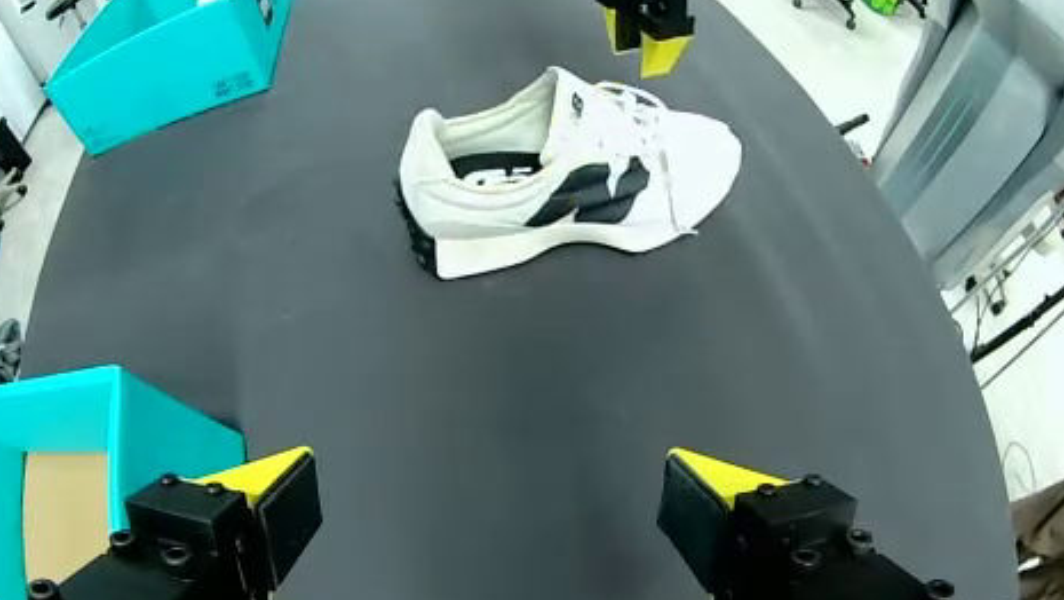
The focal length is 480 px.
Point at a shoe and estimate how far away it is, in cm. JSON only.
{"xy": [575, 161], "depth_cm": 31.5}
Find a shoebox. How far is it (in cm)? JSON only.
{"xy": [159, 58], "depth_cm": 42.1}
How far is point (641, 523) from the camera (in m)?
0.272
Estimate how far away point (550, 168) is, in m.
0.314
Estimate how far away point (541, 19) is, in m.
0.566
